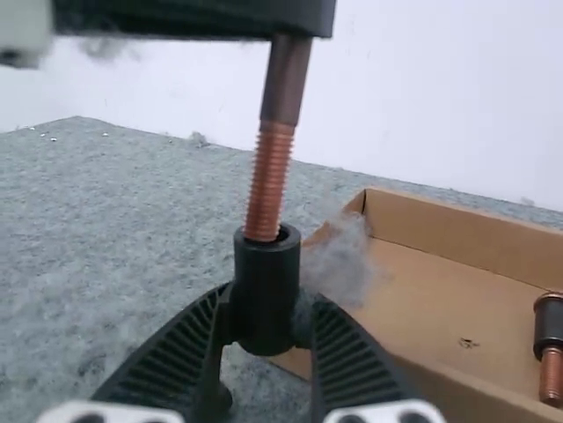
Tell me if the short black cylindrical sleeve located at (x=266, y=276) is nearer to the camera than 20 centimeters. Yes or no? yes
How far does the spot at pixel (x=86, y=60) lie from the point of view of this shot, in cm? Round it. 66 centimeters
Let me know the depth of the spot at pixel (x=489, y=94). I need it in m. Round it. 0.43 meters
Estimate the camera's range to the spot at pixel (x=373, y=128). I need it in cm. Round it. 50 centimeters
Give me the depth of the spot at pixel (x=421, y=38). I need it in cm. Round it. 44 centimeters
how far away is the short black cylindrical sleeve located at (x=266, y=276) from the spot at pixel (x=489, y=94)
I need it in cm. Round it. 42 centimeters
